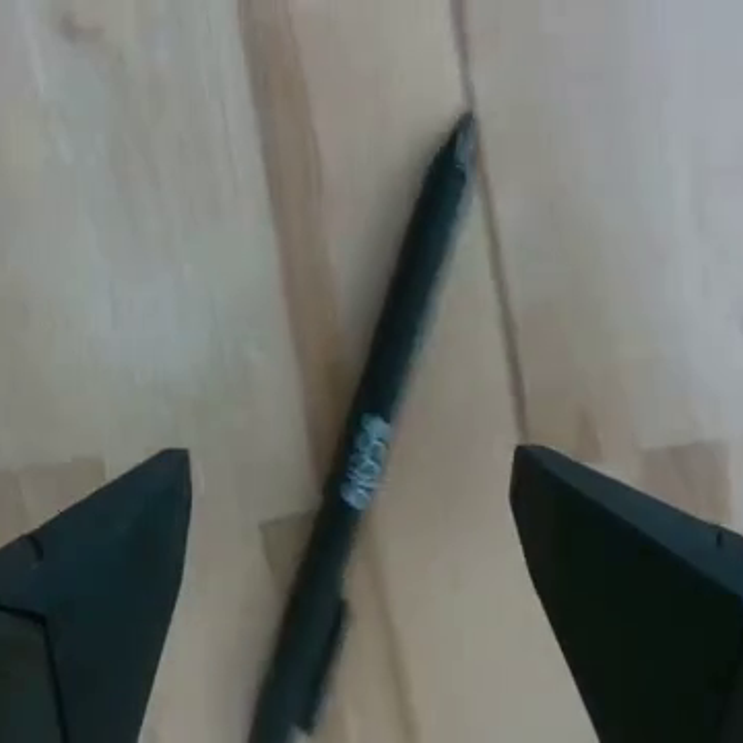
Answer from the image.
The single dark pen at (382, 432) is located 1.1 in from the end effector's fingertips.
